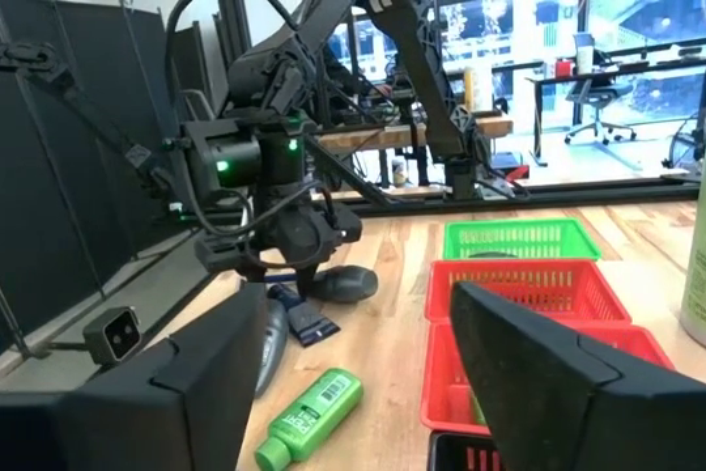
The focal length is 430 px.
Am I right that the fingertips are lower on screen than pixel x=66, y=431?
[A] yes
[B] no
[B] no
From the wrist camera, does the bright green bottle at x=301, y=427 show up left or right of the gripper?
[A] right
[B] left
[B] left
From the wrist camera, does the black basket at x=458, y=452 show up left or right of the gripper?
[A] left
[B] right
[B] right
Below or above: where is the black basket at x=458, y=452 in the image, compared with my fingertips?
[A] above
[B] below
[B] below
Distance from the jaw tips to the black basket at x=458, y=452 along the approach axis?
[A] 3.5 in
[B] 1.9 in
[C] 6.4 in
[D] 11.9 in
[A] 3.5 in
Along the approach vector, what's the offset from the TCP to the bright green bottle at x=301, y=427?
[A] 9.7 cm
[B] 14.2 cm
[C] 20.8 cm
[B] 14.2 cm
